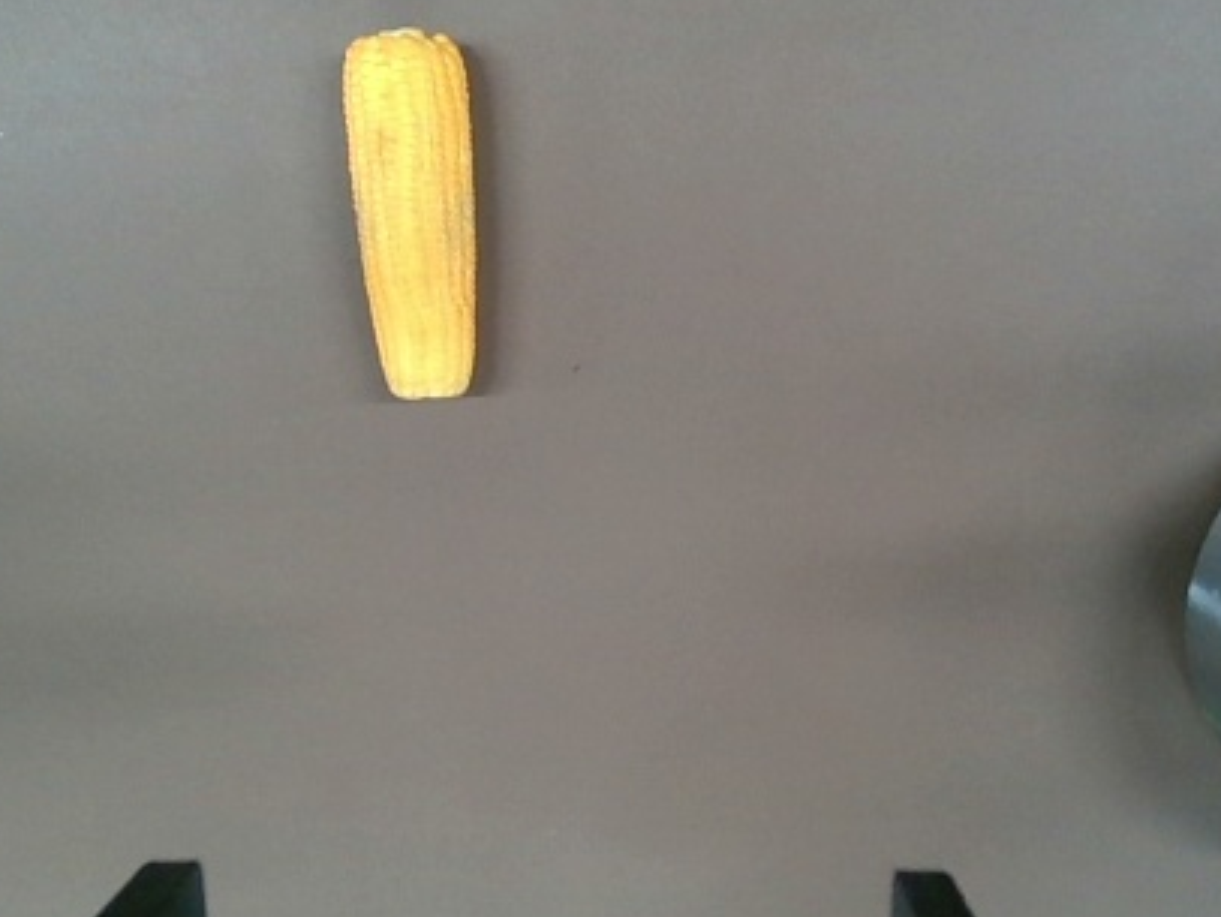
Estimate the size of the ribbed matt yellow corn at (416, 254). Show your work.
Physical size ≈ 15.2 cm
Opposite edges: (401, 30), (427, 396)
Apparent size = √((427 − 401)² + (396 − 30)²) = 367 px
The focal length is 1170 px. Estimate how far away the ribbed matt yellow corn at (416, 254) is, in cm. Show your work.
Distance from the camera = focal length × physical size / apparent size = 1170 × 15.2 / 367 = 48.5 cm
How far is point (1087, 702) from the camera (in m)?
0.591
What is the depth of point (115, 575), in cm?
57.6
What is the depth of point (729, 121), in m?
0.516
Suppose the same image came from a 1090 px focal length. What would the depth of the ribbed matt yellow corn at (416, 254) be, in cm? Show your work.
Distance from the camera = focal length × physical size / apparent size = 1090 × 15.2 / 367 = 45.1 cm
